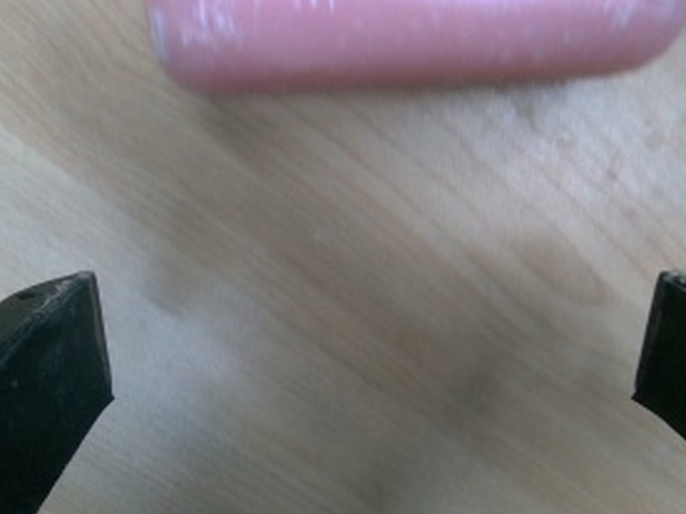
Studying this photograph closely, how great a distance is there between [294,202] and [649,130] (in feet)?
0.228

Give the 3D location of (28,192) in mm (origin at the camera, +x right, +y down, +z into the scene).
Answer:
(-61, -13, 105)

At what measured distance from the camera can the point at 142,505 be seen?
0.121 metres

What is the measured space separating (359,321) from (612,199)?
0.056 meters

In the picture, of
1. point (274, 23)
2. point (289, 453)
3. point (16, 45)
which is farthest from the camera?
point (289, 453)

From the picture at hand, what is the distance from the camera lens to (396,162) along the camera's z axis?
104 mm

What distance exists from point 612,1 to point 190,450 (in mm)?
113

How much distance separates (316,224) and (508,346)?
0.156 feet

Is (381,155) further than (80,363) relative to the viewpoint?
Yes

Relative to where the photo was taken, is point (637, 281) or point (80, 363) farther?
point (637, 281)

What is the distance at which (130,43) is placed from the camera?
0.099 meters

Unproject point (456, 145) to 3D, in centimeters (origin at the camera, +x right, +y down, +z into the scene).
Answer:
(2.2, -2.1, 10.4)

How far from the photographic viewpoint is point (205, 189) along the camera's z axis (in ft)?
0.343

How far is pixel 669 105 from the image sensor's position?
103 mm

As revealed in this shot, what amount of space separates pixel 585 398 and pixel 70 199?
114mm

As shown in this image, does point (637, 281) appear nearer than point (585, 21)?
No

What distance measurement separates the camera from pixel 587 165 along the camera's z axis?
10.5cm

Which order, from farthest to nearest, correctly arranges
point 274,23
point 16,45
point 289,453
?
point 289,453
point 16,45
point 274,23

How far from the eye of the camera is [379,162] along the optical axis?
4.09 inches

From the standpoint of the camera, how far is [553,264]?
109 mm

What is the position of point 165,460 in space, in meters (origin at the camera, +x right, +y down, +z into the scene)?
(-0.040, 0.045, 0.119)

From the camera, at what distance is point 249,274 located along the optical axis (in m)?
0.109

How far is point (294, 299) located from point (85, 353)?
4.4cm
